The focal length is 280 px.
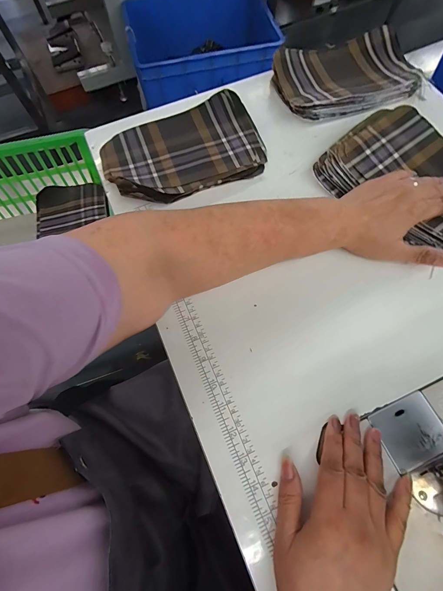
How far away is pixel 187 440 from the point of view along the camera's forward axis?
33.3cm

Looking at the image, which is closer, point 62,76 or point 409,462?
point 409,462

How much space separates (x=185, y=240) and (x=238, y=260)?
57mm

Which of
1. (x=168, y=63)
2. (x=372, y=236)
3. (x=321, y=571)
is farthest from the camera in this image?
(x=168, y=63)

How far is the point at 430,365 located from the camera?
28.9 cm

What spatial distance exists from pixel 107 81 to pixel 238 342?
1.856 meters

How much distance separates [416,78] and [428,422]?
0.463 metres

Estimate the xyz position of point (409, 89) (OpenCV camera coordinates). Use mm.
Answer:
(275, -299, 422)

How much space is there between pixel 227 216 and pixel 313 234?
0.319ft

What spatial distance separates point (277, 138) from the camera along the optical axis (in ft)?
1.397

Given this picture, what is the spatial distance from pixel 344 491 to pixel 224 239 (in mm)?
240

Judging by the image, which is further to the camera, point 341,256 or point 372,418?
point 341,256

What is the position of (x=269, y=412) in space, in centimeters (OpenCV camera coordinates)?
(4.9, 11.9, 27.9)

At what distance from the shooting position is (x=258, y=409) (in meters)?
0.280

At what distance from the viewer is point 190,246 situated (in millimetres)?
253

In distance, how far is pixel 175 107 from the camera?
451 mm

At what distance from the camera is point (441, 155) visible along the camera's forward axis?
0.381m

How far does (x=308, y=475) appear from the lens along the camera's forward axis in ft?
0.826

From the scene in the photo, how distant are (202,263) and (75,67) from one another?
6.396 ft

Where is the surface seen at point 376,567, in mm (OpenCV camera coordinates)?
(116, 202, 197)

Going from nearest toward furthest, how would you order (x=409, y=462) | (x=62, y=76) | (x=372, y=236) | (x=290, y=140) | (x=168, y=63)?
(x=409, y=462)
(x=372, y=236)
(x=290, y=140)
(x=168, y=63)
(x=62, y=76)

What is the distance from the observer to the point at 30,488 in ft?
0.588
